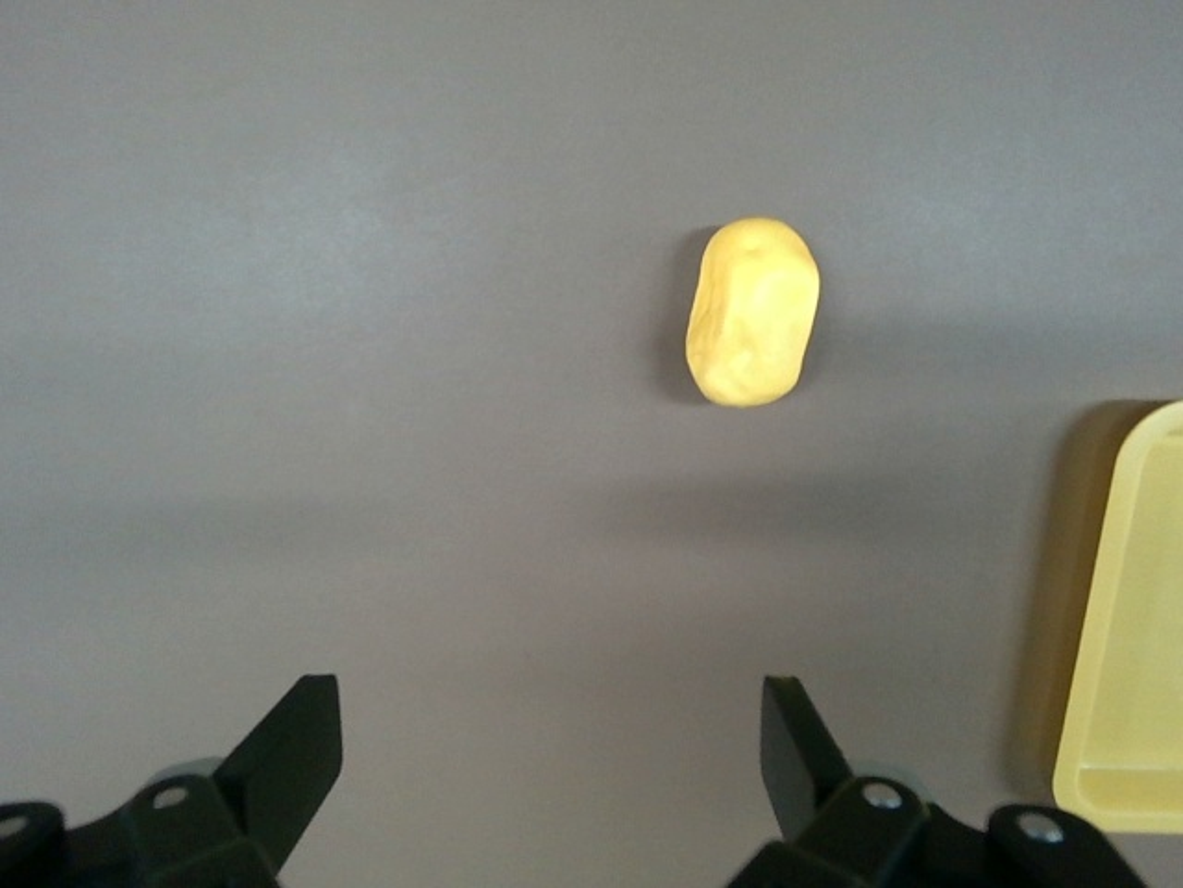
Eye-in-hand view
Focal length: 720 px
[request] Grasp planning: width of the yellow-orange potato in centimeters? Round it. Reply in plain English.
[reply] In reality, the yellow-orange potato is 6 cm wide.
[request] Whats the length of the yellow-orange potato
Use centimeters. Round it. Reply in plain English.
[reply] Judging from the image, the yellow-orange potato is about 9 cm long.
